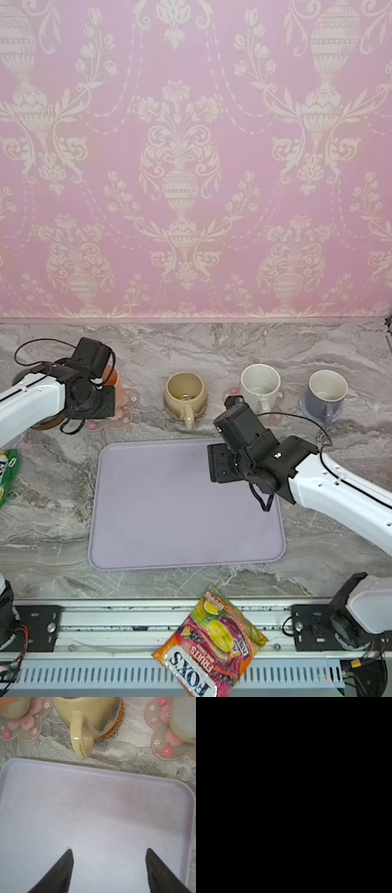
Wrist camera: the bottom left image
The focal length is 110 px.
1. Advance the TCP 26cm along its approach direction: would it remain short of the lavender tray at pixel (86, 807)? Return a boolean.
False
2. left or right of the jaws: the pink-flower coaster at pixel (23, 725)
left
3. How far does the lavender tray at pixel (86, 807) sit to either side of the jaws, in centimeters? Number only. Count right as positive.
-4
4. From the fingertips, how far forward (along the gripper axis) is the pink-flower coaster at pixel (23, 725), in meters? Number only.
0.23
